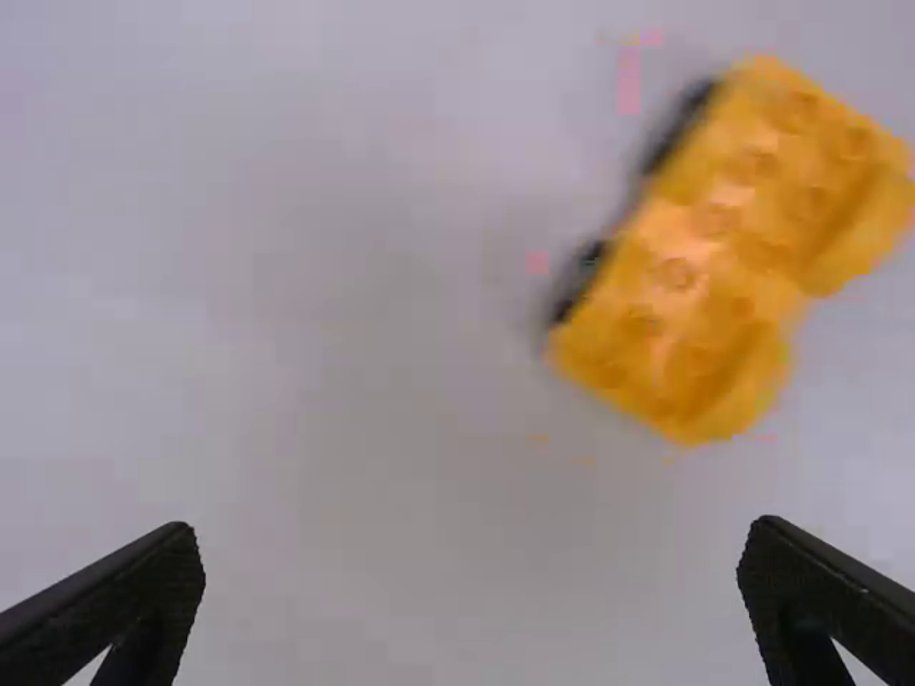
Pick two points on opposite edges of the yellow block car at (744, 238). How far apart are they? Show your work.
Actual span ≈ 9.6 cm
Edges: (629, 415), (835, 100)
Span in pixels = √((835 - 629)² + (415 - 100)²) = 376 px
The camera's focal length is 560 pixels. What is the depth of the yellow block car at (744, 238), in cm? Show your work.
Distance = focal length × actual span / span in pixels = 560 × 9.6 / 376 = 14.3 cm
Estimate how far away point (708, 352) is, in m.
0.15
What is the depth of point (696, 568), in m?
0.19
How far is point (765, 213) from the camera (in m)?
0.14
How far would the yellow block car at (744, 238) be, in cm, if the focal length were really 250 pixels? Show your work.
Distance = focal length × actual span / span in pixels = 250 × 9.6 / 376 = 6.4 cm
